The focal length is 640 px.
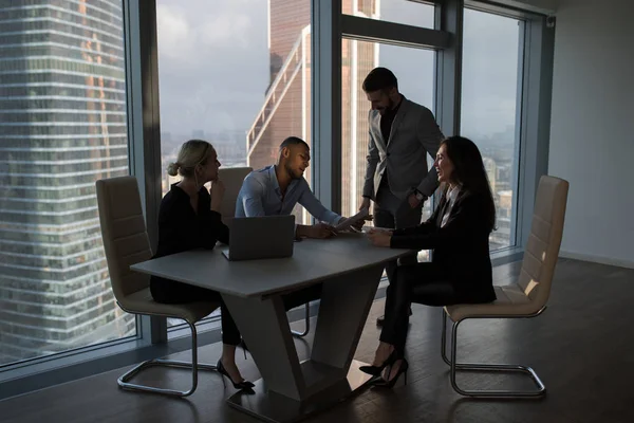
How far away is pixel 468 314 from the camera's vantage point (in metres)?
3.13

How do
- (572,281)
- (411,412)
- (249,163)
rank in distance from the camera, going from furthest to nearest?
(572,281) > (249,163) > (411,412)

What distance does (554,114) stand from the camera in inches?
269

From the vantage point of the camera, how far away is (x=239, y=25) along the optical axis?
14.4 ft

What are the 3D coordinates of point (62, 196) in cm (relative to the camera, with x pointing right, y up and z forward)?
(-144, 9, 360)

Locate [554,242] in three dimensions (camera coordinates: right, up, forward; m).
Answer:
(1.15, -0.15, 3.08)

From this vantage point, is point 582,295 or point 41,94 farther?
point 582,295

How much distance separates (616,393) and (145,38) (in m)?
3.26

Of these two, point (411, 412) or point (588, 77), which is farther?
point (588, 77)

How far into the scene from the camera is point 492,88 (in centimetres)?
666

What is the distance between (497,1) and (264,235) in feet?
14.7

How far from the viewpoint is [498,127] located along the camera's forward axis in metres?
6.83

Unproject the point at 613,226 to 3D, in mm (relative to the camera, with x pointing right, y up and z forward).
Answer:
(3000, -155, 6434)

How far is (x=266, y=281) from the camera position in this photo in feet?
8.22

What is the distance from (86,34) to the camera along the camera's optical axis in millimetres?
3615

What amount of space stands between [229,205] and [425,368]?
1562 millimetres

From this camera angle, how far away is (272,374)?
3.12 m

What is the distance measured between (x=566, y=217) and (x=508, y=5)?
2312 mm

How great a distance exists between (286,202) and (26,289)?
4.94 feet

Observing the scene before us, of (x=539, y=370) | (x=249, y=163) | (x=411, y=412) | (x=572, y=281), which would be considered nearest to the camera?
(x=411, y=412)

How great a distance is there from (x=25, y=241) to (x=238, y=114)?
64.8 inches

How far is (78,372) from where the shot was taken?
351cm

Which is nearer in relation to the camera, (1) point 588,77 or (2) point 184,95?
(2) point 184,95
